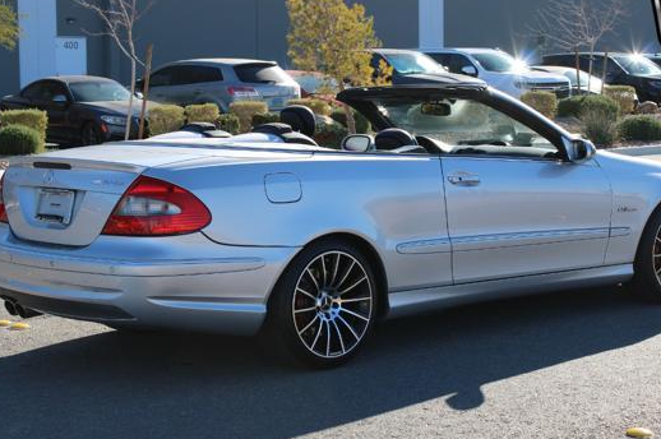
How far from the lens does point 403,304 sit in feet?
22.1

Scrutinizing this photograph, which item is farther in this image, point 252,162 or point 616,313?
point 616,313

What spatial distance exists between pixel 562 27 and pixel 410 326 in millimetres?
39759

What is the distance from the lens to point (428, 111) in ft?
25.4

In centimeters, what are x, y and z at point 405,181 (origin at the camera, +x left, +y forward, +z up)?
(-41, 674, 20)

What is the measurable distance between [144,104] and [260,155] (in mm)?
13247

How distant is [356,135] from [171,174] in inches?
55.5

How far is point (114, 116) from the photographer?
21.0 meters

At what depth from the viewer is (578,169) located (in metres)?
7.57

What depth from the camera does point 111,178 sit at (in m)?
6.11

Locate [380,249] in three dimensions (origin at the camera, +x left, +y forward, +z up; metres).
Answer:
(-0.27, 6.58, -0.16)

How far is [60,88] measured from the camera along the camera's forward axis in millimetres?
22464

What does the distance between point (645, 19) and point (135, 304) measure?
45542mm

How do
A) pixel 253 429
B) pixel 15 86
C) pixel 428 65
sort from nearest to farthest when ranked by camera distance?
pixel 253 429, pixel 428 65, pixel 15 86

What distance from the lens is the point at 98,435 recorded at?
540 centimetres

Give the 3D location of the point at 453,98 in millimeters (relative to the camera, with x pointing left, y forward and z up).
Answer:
(-750, 7553, 734)

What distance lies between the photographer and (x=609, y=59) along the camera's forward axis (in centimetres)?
3292

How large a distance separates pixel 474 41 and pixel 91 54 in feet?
46.7

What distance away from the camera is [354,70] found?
1970 cm

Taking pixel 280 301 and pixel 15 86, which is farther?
pixel 15 86

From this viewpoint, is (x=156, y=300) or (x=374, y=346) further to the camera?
(x=374, y=346)

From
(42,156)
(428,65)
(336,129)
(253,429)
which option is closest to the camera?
(253,429)

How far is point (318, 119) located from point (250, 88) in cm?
256
